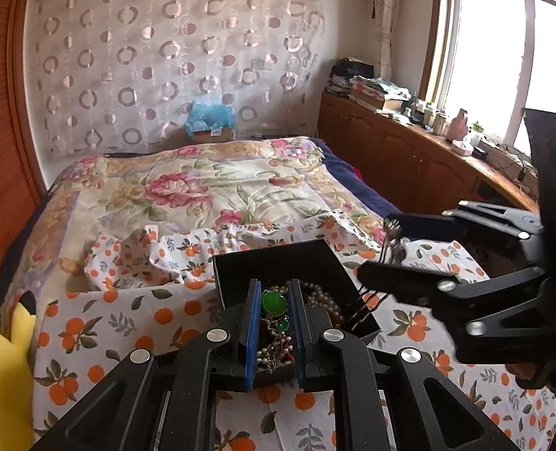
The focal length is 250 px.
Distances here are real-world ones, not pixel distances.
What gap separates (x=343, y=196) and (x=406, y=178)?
68.1cm

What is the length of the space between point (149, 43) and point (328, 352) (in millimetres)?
1958

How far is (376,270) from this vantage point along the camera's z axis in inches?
4.68

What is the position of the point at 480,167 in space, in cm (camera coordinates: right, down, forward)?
(107.9, -30.6, 98.6)

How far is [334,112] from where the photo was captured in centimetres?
192.7

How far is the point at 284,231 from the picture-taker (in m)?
0.733

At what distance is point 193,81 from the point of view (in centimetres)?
157.7

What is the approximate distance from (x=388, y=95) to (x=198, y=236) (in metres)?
1.504

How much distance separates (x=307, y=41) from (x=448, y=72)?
1153 millimetres

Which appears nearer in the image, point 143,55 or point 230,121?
point 143,55

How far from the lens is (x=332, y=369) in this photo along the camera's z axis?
0.067 metres

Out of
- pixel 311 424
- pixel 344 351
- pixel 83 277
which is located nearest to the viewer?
pixel 344 351

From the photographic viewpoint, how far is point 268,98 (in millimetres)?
1838

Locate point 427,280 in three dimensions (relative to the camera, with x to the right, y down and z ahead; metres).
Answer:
(0.071, 0.026, 0.102)

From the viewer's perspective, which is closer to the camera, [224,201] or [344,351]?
[344,351]

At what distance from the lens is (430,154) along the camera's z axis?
3.977ft

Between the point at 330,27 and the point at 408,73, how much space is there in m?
0.757

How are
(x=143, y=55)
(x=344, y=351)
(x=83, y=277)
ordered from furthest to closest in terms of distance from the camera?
(x=143, y=55) > (x=83, y=277) > (x=344, y=351)

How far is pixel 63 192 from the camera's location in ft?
2.553

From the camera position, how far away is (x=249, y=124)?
6.327 feet

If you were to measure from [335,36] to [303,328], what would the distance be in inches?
92.40

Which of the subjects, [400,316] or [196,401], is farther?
[400,316]

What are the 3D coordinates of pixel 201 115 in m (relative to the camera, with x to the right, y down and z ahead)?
(-0.576, -0.837, 1.717)
